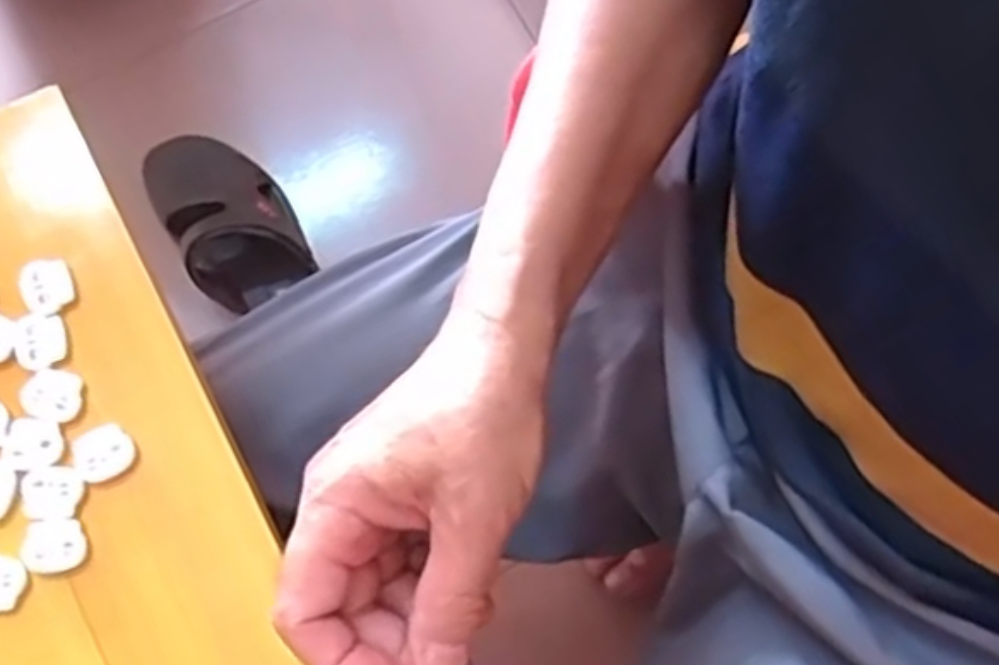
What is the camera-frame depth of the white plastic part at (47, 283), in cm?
40.6
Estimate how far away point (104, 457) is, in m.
0.391
